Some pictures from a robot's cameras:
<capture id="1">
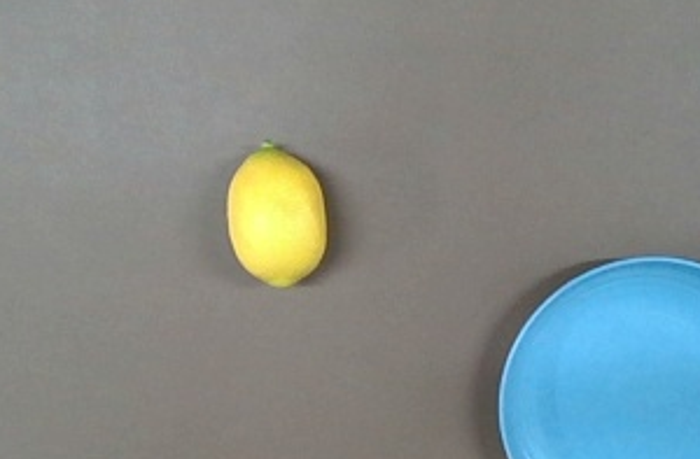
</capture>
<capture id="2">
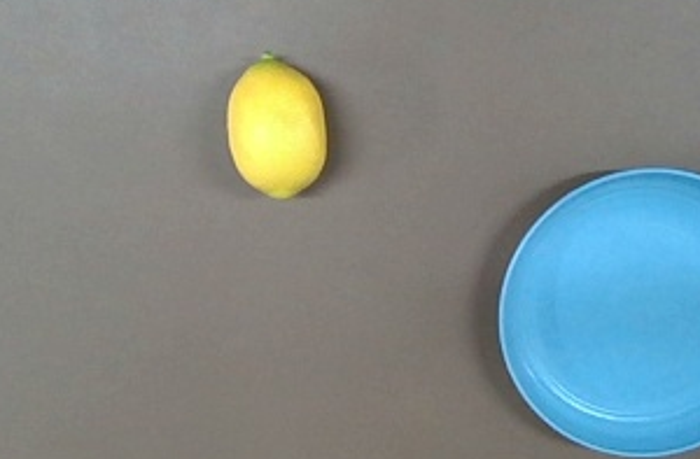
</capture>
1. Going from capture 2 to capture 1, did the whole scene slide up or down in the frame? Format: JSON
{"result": "down"}
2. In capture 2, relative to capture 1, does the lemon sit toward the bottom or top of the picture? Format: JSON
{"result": "top"}
